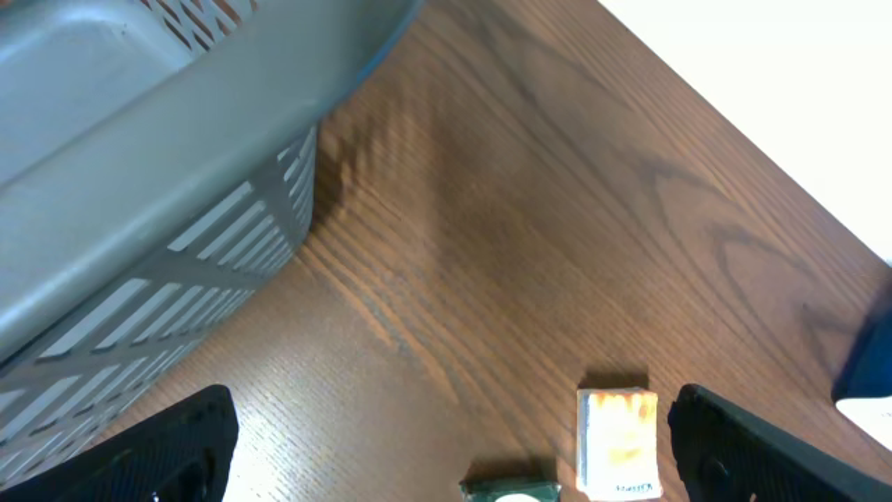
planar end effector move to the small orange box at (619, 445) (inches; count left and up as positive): [-4.7, -7.4]
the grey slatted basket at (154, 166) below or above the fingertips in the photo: above
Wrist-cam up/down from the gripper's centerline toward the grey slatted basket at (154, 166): up
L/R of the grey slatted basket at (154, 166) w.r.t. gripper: left
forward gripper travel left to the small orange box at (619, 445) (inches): 6.1
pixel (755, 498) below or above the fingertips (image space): below
